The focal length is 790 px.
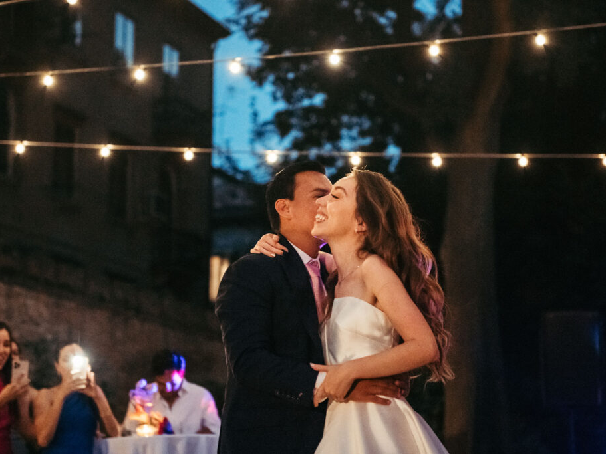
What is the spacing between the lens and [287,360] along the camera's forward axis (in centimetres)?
216

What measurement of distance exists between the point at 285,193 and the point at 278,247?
0.33 metres

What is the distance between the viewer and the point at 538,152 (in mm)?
9323

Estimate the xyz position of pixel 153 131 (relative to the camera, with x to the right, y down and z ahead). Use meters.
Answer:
(-2.40, -1.54, 12.62)

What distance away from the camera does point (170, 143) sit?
41.4 feet

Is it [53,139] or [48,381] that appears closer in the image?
[48,381]

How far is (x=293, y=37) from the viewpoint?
30.5 ft

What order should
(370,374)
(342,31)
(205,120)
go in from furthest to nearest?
(205,120) → (342,31) → (370,374)

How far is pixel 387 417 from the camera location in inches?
85.0

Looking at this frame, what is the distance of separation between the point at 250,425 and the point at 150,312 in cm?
894

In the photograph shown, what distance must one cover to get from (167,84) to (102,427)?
650 cm

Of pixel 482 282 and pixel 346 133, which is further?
pixel 346 133

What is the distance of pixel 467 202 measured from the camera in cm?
764

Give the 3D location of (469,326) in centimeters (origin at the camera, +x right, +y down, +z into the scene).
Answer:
(155, 93, 732)

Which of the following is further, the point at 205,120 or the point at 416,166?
the point at 205,120

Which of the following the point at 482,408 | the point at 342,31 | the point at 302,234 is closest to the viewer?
the point at 302,234

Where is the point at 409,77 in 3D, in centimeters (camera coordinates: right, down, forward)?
(122, -172, 902)

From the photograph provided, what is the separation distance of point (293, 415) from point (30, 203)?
8965 millimetres

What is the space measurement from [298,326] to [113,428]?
8.74ft

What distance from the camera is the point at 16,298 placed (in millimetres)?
8984

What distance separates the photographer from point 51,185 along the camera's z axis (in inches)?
428

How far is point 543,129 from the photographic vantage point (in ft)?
30.6

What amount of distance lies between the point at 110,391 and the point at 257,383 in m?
7.49
